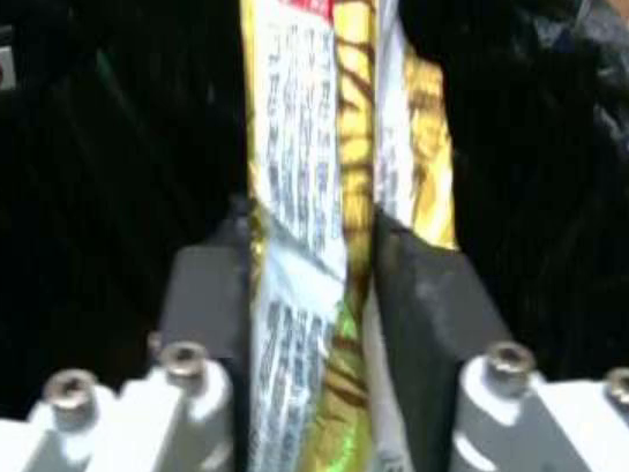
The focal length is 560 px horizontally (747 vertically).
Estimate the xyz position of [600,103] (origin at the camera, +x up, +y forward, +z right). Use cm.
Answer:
(2.6, 15.5, 7.4)

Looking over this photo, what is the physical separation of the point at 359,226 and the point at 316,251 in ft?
0.04

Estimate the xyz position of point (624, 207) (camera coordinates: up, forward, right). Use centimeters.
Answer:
(0.5, 15.4, 8.0)

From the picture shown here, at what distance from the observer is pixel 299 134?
117 mm

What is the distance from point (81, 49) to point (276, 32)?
0.12 m

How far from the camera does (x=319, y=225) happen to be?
0.382ft

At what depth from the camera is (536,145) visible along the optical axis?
17.4 cm

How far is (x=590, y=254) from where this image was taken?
0.543ft

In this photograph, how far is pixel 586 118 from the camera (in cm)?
15.8

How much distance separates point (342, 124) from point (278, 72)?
0.052 ft

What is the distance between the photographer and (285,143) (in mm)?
115

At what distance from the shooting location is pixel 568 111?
0.532 ft

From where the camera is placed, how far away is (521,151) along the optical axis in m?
0.18
